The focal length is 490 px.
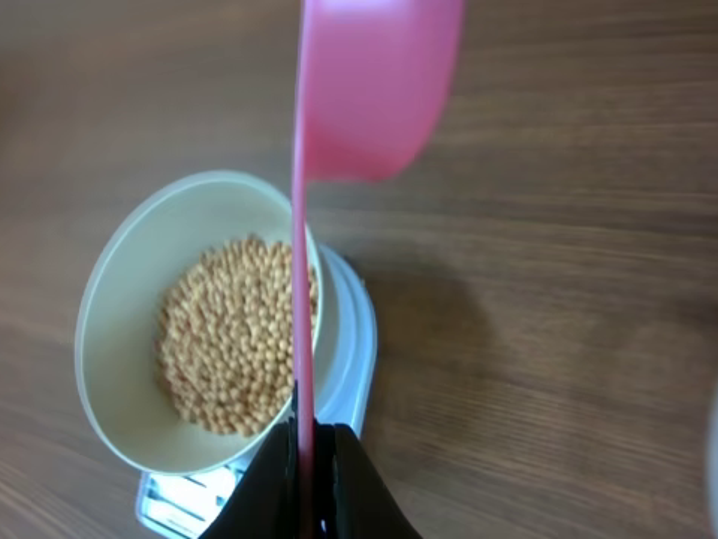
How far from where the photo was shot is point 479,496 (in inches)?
10.78

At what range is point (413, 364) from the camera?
309 mm

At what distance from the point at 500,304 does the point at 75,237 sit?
419 mm

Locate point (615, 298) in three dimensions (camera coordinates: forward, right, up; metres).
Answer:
(0.280, 0.140, -0.016)

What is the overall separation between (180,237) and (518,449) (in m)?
0.242

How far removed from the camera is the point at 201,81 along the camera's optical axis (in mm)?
471

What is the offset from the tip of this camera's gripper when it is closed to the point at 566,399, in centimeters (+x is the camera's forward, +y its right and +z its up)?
(17.9, 12.1, -3.6)

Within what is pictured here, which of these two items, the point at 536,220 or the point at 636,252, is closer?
the point at 636,252

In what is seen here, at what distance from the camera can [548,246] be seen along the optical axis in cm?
30.1

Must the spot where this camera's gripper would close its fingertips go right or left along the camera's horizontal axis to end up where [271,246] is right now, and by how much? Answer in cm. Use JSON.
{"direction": "left", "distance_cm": 4.8}

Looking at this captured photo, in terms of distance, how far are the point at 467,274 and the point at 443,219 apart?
0.042m

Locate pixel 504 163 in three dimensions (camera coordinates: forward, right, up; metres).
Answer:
(0.327, 0.094, 0.069)

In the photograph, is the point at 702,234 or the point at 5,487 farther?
the point at 5,487

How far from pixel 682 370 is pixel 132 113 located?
0.521m

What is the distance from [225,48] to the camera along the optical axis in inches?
18.57

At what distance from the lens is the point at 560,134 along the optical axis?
0.319 meters

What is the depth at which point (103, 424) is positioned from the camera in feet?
0.857

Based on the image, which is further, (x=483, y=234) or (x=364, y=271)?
(x=364, y=271)

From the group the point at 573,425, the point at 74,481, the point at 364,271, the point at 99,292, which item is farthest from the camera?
the point at 74,481

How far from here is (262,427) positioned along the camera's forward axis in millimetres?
284

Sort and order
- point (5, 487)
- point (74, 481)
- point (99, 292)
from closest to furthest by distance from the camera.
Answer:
point (99, 292)
point (74, 481)
point (5, 487)

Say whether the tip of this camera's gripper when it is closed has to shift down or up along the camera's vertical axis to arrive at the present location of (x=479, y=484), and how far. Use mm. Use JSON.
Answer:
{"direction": "down", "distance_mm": 85}

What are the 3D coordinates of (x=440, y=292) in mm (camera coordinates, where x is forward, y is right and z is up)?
(317, 51, -15)

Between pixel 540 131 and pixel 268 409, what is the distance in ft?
0.809

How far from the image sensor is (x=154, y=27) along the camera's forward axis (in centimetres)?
53.1

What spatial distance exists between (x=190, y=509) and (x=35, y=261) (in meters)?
0.338

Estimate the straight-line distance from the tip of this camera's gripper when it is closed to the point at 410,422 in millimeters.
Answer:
217
